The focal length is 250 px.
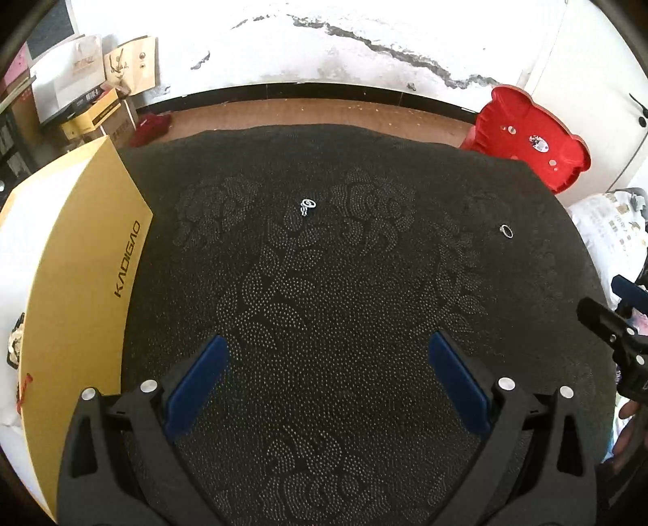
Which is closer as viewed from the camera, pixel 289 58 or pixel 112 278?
pixel 112 278

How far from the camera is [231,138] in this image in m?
0.285

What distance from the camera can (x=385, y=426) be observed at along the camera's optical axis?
0.146m

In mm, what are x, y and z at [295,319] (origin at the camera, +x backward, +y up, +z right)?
(-181, -42, -22)

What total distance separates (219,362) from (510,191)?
41.3 centimetres

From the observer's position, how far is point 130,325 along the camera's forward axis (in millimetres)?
161

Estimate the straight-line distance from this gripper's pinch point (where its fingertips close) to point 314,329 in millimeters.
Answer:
51

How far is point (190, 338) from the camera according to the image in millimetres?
165

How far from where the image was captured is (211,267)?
19.5cm

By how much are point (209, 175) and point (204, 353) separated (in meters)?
0.224

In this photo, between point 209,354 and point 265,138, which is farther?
point 265,138

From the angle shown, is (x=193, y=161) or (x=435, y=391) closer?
(x=435, y=391)

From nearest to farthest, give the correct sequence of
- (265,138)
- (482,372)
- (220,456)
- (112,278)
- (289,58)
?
(482,372) → (220,456) → (112,278) → (265,138) → (289,58)

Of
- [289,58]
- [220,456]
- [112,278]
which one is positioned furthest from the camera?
[289,58]

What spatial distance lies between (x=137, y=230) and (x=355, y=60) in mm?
1402

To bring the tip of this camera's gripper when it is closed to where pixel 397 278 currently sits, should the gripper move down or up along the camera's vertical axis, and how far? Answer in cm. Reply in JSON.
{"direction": "up", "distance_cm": 2.1}

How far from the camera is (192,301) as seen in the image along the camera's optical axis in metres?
0.179

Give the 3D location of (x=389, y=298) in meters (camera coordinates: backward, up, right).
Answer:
(-0.195, -0.029, 0.052)

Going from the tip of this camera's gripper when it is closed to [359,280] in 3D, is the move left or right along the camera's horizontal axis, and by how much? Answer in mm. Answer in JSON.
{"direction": "right", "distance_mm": 28}

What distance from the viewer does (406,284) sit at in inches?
7.94

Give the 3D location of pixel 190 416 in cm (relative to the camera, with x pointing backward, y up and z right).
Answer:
(-6.8, -5.7, -4.9)

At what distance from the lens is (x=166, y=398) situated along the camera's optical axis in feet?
0.199

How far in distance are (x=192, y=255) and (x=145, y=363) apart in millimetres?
103

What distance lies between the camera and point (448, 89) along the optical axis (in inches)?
44.38

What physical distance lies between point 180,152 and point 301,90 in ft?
4.031

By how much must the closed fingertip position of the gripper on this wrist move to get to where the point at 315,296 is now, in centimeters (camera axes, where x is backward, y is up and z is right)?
(-6.0, 0.8, -0.7)

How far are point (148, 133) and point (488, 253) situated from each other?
149.0 cm
